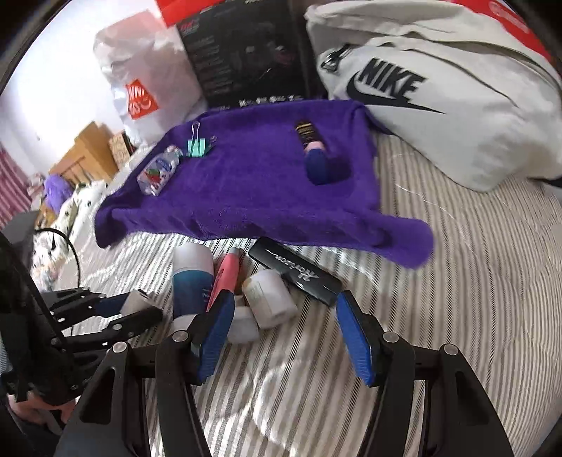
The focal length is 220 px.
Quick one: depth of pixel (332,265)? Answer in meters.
It's 0.163 meters away.
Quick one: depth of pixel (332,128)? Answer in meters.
It's 0.253 meters away.
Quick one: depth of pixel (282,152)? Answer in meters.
It's 0.250 meters away.
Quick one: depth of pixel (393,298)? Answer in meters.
It's 0.139 meters away.
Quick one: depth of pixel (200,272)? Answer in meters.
It's 0.151 meters away.
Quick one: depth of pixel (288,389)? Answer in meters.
It's 0.119 meters away.
